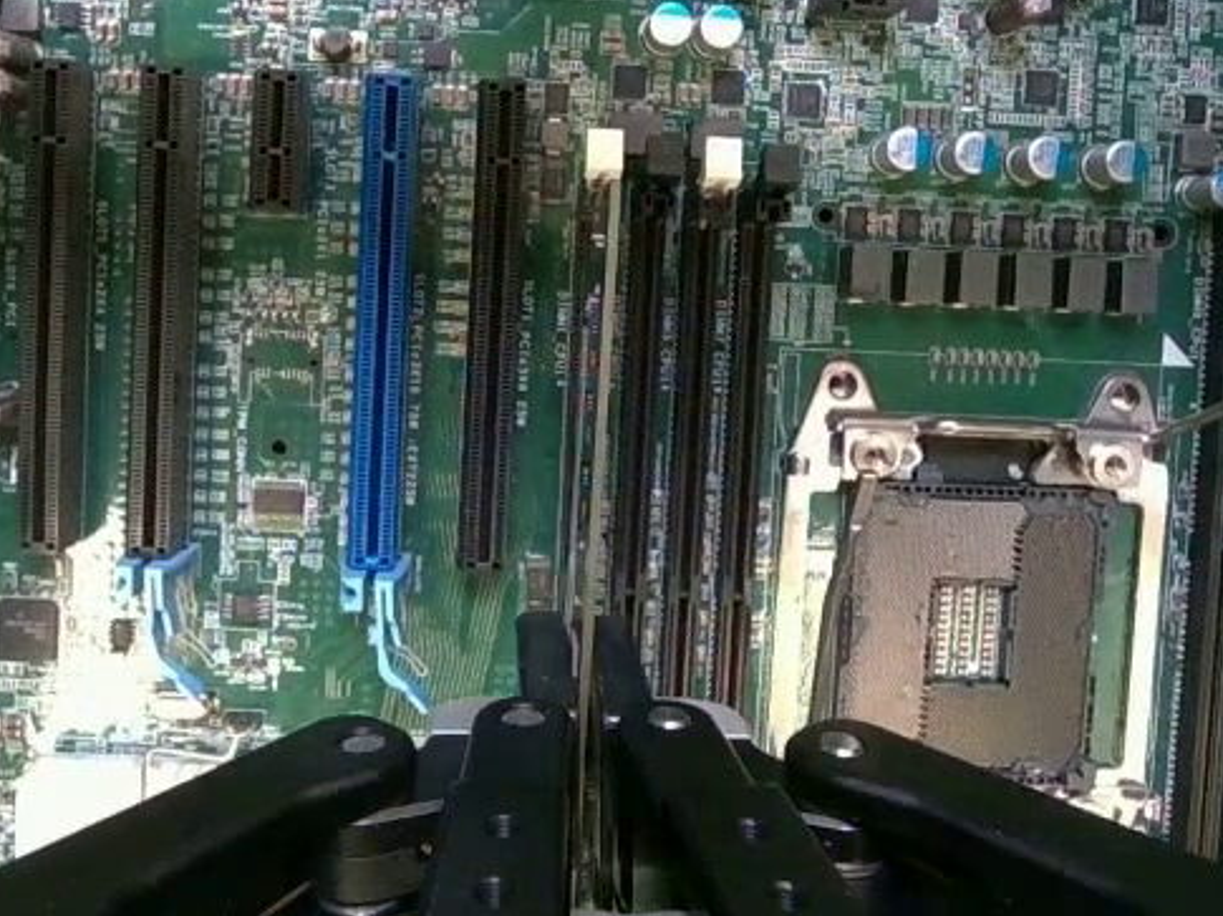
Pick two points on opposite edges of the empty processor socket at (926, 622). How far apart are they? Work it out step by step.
True span ≈ 5.0 cm
Opposite edges: (836, 617), (1088, 632)
Span in pixels = √((1088 − 836)² + (632 − 617)²) = 252 px
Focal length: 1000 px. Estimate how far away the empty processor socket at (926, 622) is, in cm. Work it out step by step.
Distance = focal length × true span ÷ span in pixels = 1000 × 5.0 ÷ 252 = 19.8 cm
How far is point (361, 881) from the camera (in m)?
0.095
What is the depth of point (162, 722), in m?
0.191
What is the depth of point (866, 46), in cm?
18.8
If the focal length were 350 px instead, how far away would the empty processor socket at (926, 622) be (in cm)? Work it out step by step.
Distance = focal length × true span ÷ span in pixels = 350 × 5.0 ÷ 252 = 6.9 cm
